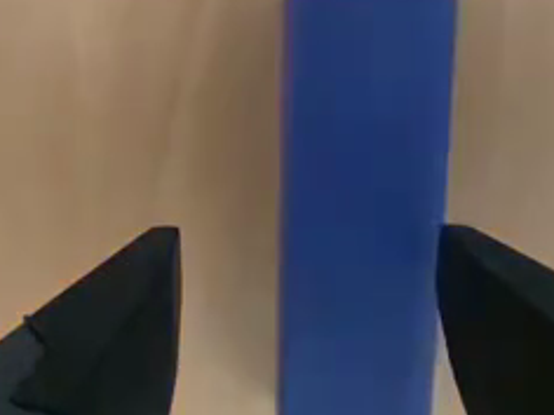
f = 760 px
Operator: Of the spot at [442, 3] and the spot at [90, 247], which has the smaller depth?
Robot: spot at [442, 3]
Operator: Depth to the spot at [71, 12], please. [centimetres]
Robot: 13.0
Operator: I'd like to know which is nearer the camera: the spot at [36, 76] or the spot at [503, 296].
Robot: spot at [503, 296]
